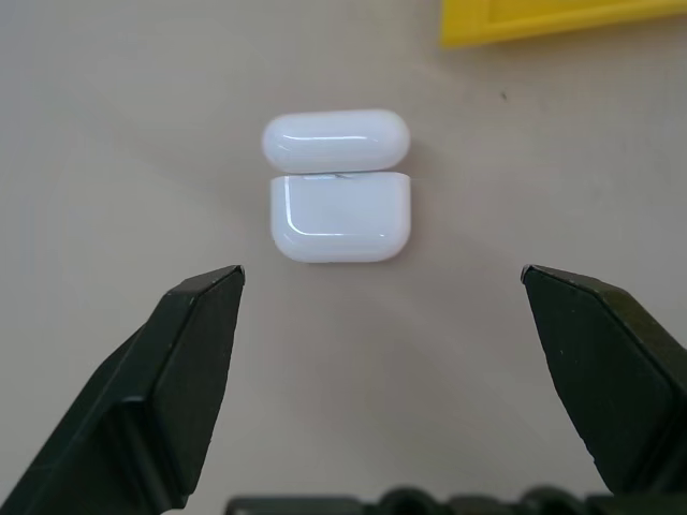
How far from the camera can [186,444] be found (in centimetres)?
6.8

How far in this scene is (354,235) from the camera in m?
0.140

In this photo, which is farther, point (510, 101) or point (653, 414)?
point (510, 101)

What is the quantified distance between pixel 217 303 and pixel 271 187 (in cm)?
8.1

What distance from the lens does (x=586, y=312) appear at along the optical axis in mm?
78

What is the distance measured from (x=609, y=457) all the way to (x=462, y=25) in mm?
121

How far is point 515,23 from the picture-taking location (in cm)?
12.5

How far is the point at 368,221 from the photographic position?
0.459ft

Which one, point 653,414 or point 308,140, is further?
point 308,140

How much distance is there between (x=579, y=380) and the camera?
7.9 centimetres

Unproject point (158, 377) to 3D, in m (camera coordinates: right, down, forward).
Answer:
(-0.027, 0.017, 0.061)

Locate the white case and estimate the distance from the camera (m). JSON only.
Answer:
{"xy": [338, 215], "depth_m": 0.141}

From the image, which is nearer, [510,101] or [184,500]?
[184,500]

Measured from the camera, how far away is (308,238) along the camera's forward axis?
0.142 metres

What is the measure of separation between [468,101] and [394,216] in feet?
0.169

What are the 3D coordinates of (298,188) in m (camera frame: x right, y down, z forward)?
(-0.015, -0.024, 0.144)

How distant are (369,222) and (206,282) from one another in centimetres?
7.0

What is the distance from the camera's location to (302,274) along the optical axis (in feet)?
0.481
